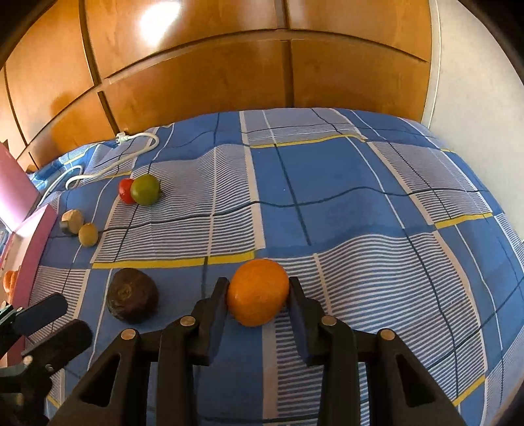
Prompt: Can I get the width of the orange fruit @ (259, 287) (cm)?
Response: 3.1 cm

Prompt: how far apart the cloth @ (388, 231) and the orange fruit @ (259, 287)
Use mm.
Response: 117 mm

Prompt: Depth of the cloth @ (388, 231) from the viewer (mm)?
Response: 139 mm

